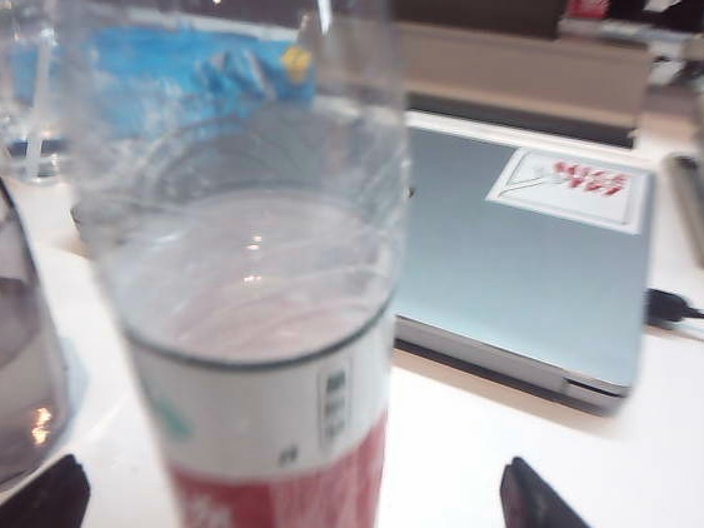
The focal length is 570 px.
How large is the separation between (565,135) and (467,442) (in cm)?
35.4

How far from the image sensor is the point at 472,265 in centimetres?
30.5

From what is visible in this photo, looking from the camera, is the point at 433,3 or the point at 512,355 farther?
the point at 433,3

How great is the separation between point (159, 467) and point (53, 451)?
4.6 centimetres

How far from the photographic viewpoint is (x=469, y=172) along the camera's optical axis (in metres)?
0.394

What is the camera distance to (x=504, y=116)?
543 millimetres

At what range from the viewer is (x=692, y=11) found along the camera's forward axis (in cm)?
138.2

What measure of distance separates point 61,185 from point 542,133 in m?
0.396

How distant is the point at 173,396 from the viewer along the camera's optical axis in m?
0.115

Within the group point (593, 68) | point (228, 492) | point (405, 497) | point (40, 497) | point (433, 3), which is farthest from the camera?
point (433, 3)

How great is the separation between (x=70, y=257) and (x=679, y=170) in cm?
43.2

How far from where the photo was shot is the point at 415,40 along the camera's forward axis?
1.918ft

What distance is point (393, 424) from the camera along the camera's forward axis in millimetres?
248

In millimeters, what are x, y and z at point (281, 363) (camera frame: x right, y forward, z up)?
(-13, 107, -19)

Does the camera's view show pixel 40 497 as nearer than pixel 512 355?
Yes

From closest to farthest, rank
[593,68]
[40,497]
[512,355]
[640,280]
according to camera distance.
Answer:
1. [40,497]
2. [512,355]
3. [640,280]
4. [593,68]

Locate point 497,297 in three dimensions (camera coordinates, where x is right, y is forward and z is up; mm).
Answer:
(72, 284, -16)

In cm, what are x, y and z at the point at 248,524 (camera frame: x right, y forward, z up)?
(-2.5, 13.8, -6.3)

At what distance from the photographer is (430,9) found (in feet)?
1.965

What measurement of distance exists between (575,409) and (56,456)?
0.221 meters

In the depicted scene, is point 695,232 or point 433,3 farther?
point 433,3

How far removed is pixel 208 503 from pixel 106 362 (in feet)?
0.528

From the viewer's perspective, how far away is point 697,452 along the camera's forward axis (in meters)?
0.240
